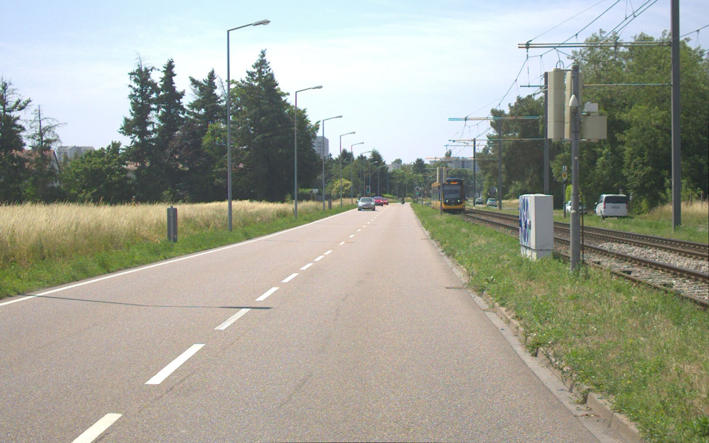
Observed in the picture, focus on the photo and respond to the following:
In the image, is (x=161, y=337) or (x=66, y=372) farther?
(x=161, y=337)

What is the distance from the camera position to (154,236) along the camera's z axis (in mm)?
38587

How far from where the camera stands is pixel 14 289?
19850 mm

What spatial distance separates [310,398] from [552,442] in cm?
239

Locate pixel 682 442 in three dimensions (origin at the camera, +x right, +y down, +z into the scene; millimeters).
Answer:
(1883, 1278, 7206)

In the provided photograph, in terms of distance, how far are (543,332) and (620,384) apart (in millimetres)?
4400

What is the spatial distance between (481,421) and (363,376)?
8.06ft

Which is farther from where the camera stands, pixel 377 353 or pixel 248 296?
pixel 248 296

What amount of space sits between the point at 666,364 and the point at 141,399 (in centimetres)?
401

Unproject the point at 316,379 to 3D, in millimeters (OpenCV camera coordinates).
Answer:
(-311, 1391, 10909)

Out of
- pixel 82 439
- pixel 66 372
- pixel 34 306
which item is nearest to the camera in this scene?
pixel 82 439

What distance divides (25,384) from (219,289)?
1128 centimetres

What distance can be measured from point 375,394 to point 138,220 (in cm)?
2840

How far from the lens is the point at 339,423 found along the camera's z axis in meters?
8.76

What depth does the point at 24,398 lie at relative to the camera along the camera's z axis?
9.66 meters

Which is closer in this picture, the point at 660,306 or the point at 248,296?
the point at 660,306

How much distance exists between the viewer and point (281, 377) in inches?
436

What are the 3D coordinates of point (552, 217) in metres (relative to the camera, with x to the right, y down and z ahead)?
(4.01, 0.01, 25.34)

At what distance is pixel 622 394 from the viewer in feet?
30.0

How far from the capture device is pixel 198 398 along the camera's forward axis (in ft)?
32.4

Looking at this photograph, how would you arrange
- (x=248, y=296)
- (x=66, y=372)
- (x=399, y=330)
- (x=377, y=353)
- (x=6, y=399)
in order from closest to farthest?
1. (x=6, y=399)
2. (x=66, y=372)
3. (x=377, y=353)
4. (x=399, y=330)
5. (x=248, y=296)

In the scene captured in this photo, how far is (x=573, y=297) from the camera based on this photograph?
16.4 meters

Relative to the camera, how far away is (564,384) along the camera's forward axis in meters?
10.9
